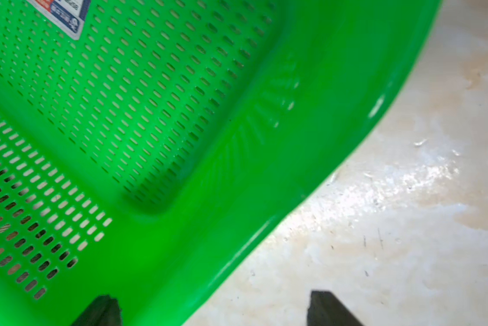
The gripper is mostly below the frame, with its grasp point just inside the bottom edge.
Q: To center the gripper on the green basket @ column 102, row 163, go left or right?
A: left
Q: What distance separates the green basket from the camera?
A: 8.7 in
